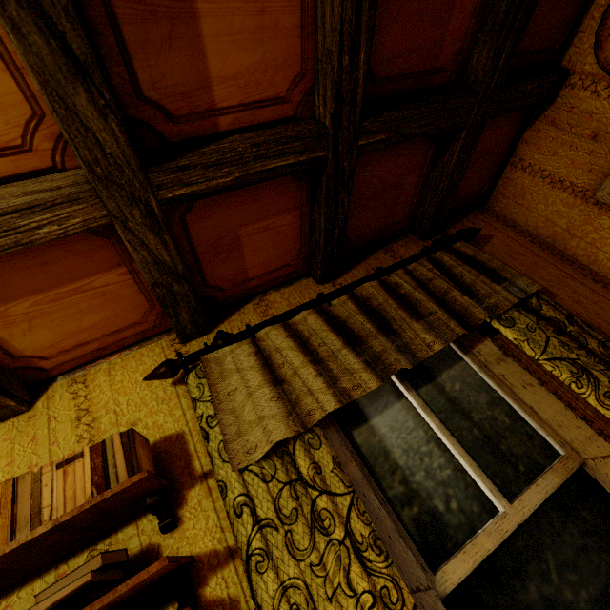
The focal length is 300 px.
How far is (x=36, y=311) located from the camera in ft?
3.97

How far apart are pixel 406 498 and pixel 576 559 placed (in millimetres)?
609

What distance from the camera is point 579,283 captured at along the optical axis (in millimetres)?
1905

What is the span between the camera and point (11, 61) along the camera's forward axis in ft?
2.47

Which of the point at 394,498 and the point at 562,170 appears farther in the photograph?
the point at 562,170

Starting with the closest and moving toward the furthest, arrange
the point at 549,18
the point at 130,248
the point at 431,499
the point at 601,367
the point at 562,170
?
the point at 130,248
the point at 431,499
the point at 601,367
the point at 549,18
the point at 562,170

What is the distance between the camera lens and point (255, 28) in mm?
951

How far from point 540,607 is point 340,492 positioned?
772 millimetres

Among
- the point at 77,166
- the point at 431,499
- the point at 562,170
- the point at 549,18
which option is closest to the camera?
the point at 77,166

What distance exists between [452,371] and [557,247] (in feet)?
4.41

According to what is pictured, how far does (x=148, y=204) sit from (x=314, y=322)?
812 millimetres

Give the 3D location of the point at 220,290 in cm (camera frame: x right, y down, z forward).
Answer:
(-45, -8, 164)

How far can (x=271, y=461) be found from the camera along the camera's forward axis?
3.66ft

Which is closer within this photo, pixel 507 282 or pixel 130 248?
pixel 130 248

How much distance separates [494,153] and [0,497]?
299cm

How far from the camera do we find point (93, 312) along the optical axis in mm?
1342

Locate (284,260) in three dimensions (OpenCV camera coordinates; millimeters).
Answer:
(-117, -253, 1740)

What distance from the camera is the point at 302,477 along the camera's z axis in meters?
1.06

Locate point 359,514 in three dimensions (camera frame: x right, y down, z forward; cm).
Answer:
(18, 70, 102)

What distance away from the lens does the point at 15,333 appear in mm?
1227

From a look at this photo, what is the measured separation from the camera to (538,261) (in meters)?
2.03

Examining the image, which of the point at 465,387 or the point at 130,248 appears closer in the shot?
the point at 130,248

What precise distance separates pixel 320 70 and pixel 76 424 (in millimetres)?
1744
